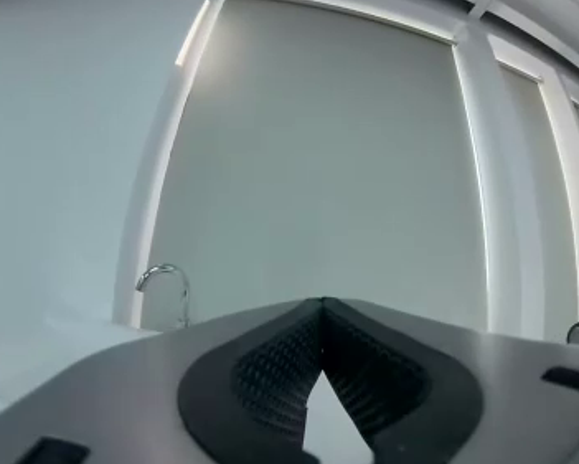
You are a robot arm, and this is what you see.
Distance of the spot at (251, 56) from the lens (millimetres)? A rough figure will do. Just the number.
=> 1017
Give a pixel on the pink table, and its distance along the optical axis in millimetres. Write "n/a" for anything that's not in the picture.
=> n/a
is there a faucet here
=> yes
